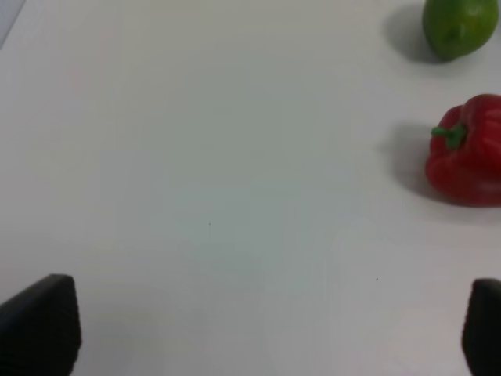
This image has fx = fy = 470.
- Q: in the gripper frame, how should the end effector translate to align with the lime at (459, 27)? In mm, please. Roughly is fine.
= right by 177, up by 43
- Along the approach axis only, how far from the fingertips to the lime at (459, 27)? In mm, please. Roughly is fine. Number only.
= 338
